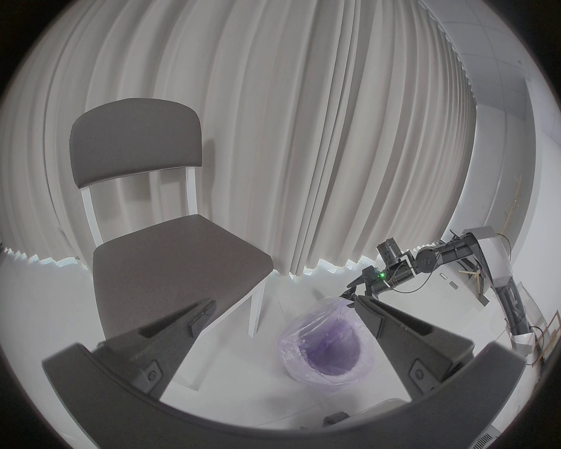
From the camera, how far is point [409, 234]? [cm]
It's about 125.6 centimeters away.
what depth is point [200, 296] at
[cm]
The depth is 23.1 centimeters.
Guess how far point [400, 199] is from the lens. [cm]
It's roughly 93.8 centimeters from the lens.
